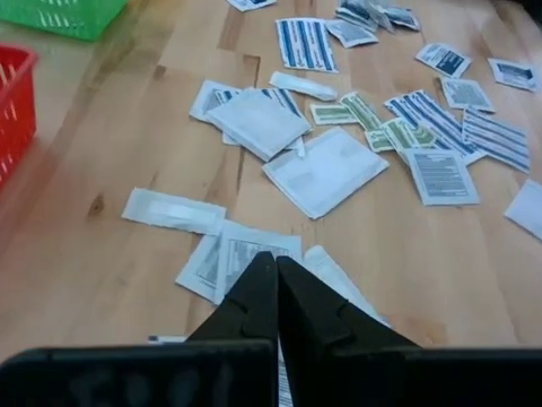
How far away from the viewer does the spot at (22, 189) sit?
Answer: Roughly 8.3 inches
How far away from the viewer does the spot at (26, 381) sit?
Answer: Roughly 1.3 inches
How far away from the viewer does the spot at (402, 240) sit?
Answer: Roughly 9.7 inches
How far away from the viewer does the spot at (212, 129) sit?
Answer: Roughly 10.8 inches
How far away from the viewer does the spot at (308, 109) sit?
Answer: Roughly 12.3 inches
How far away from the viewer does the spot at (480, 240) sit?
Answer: Roughly 10.3 inches
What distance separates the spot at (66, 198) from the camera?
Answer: Roughly 8.4 inches
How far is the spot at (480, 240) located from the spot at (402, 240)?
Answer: Roughly 2.3 inches
